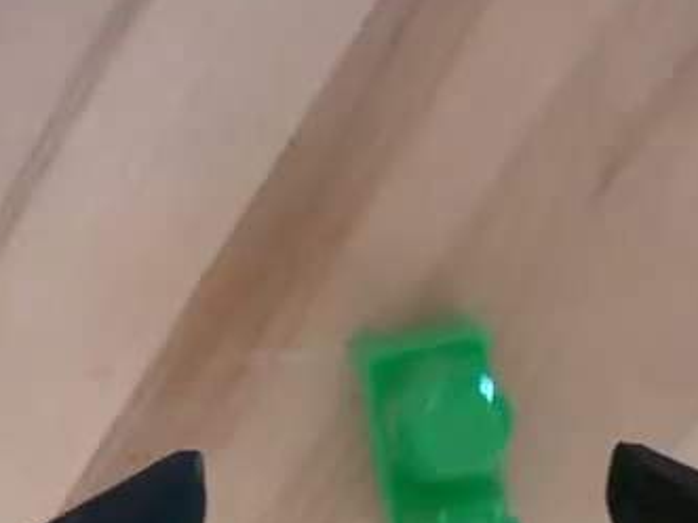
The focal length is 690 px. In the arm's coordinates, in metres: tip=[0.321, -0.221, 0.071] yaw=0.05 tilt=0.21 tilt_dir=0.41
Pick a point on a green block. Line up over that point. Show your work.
Green block: pixel (441, 462)
Where the gripper would land: (322, 358)
Gap right in the picture ≈ 0.021 m
Gap up in the picture ≈ -0.016 m
Picture right, in the arm's axes = (cos(yaw), sin(yaw)) = (cos(0.05), sin(0.05)) = (0.999, 0.050)
Picture up, in the arm's axes = (-sin(yaw), cos(yaw)) = (-0.050, 0.999)
Move = gap right · picture right + gap up · picture up = 0.021 · (0.999, 0.050) + (-0.016) · (-0.050, 0.999) = (0.022, -0.015) m
Goal = tip + move = (0.321, -0.221) + (0.022, -0.015) = (0.343, -0.236) m
Distance to move = √(0.022² + (-0.015)²) = 0.027 m
Already lined up (within 0.02 m)? 0.027 ≥ 0.02, so no
